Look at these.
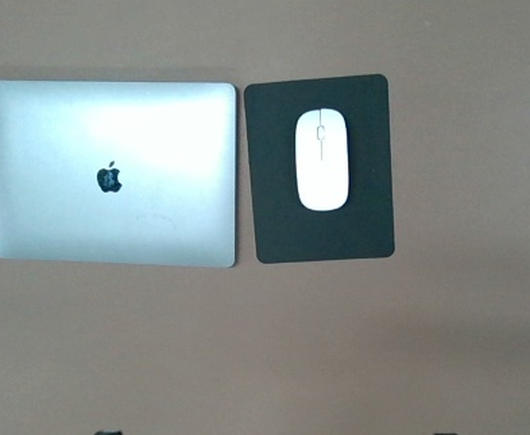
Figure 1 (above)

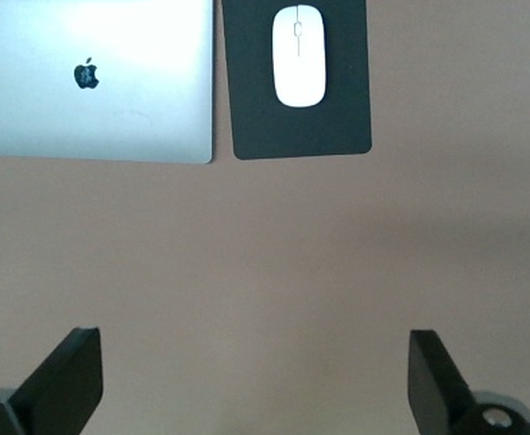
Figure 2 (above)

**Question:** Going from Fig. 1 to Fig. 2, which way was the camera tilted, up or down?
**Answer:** Down.

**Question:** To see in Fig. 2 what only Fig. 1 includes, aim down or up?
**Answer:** Up.

